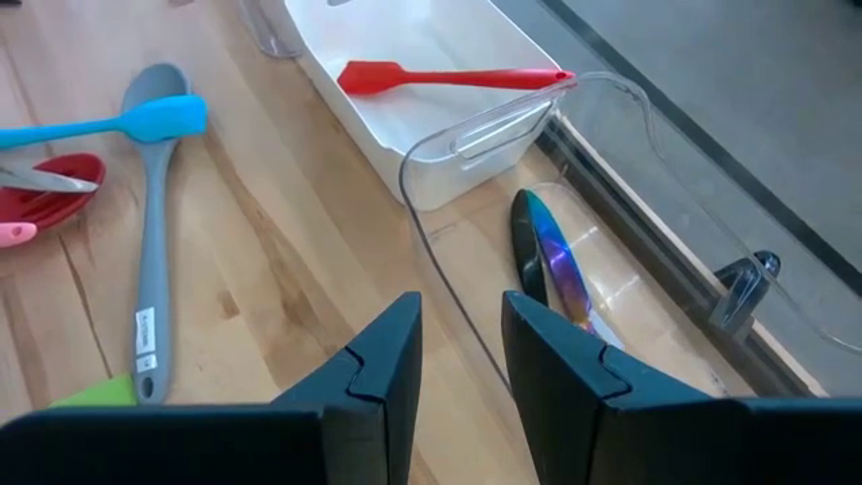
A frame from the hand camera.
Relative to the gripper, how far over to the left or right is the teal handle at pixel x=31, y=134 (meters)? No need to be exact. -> left: 0.32
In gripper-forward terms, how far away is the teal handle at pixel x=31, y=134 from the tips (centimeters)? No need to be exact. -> 25
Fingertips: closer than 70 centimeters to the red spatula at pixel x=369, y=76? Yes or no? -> yes
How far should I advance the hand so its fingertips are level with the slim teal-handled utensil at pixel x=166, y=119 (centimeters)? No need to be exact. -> 25
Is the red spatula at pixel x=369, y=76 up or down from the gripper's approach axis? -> up
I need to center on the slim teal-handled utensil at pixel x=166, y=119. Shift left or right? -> left
